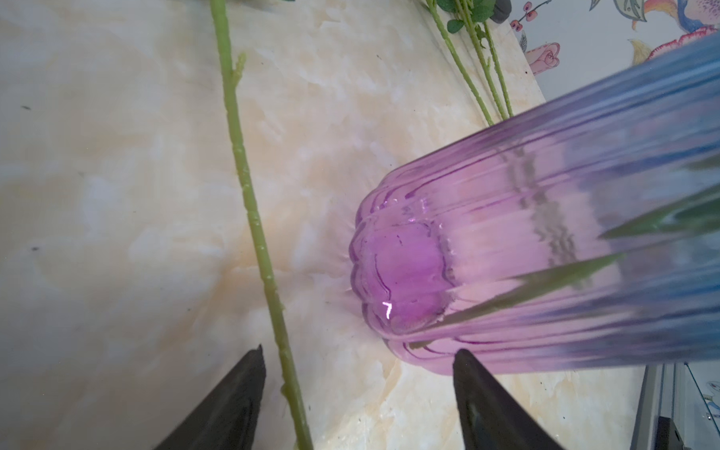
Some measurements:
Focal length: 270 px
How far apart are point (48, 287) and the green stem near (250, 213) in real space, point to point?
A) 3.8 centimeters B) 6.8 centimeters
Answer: B)
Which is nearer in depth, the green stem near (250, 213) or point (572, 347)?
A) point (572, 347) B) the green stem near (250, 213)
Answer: A)
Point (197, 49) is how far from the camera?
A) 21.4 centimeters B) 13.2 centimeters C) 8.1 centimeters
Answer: B)
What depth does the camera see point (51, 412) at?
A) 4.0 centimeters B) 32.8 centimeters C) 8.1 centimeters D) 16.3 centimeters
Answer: C)
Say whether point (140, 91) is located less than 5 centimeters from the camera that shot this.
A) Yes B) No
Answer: B)
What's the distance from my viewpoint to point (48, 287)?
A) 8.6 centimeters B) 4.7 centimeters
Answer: A)
